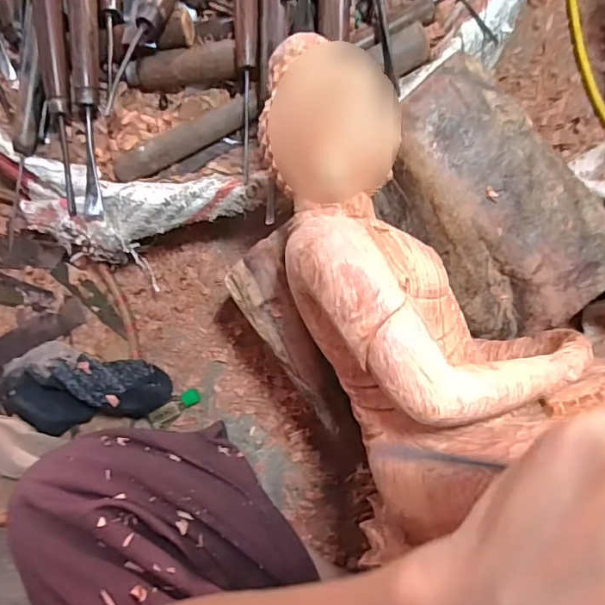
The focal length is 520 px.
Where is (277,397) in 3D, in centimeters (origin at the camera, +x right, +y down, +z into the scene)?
(-2.3, 8.1, 43.2)

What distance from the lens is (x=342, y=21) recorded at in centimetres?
36.1

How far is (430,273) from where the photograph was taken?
10.49 inches

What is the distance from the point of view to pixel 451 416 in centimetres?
22.7

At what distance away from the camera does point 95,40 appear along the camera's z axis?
35.8 cm

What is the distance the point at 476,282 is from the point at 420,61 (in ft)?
0.496

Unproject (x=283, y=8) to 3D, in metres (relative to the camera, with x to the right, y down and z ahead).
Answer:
(-0.015, -0.185, 0.355)

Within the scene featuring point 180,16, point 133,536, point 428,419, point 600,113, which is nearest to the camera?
point 428,419

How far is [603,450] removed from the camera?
136 mm

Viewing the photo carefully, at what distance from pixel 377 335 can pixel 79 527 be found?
233 mm

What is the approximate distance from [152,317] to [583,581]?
1.233 ft

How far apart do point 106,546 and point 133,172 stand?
0.259 m

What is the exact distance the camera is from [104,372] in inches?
15.82

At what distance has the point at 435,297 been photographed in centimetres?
26.8

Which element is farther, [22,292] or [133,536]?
[22,292]

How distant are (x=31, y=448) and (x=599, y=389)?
1.364ft

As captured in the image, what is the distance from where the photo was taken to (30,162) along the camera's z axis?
369 mm

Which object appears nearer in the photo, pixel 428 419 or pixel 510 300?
pixel 428 419

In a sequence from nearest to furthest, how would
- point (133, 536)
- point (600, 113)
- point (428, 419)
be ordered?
point (428, 419)
point (133, 536)
point (600, 113)

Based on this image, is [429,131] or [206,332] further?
[206,332]

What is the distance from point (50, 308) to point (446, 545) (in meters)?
0.395

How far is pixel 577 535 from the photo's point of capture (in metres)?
0.132

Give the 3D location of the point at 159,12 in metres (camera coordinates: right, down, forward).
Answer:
(-0.094, -0.183, 0.346)
